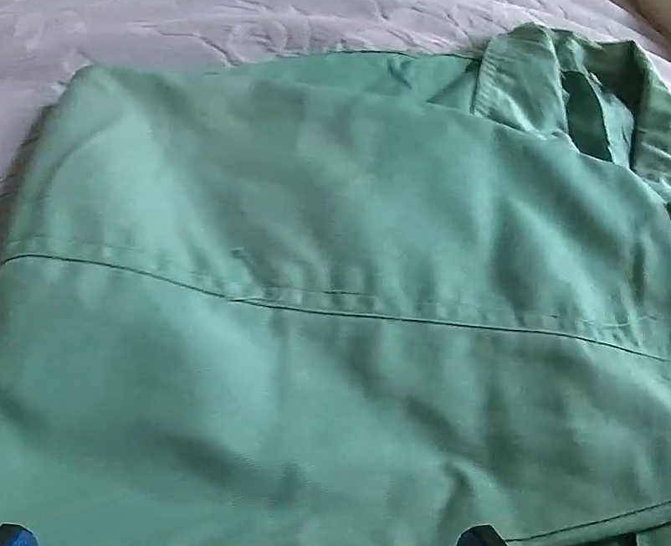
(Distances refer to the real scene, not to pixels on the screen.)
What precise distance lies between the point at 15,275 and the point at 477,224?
17.2 cm

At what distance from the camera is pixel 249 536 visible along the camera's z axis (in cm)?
12.8

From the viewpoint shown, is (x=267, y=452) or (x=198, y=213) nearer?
(x=267, y=452)

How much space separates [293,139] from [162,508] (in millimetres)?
154

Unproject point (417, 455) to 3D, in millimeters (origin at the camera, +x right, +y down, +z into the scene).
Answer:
(27, 56, 154)

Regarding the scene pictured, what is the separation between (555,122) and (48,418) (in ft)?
0.888

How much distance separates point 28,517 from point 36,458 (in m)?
0.018

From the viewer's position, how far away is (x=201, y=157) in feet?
0.654

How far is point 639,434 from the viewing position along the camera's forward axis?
0.546 ft

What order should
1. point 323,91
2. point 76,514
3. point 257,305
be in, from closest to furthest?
point 76,514 → point 257,305 → point 323,91

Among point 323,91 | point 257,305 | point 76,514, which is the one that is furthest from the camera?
point 323,91

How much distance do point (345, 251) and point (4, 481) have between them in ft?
0.449

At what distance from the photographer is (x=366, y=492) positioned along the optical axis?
14.5cm

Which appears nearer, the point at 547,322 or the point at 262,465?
the point at 262,465

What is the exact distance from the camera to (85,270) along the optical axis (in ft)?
0.485

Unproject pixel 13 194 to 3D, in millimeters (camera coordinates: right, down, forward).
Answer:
(-123, -37, 172)

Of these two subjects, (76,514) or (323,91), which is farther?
(323,91)

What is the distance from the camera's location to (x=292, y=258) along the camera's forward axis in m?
0.181

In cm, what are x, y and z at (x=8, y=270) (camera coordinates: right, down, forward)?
(-10.3, -0.5, 14.0)

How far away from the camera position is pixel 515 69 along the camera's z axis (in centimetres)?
26.3

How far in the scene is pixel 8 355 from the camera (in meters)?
0.127

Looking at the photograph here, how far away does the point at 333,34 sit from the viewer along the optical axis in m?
0.278

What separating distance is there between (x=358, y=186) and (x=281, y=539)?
0.442 ft
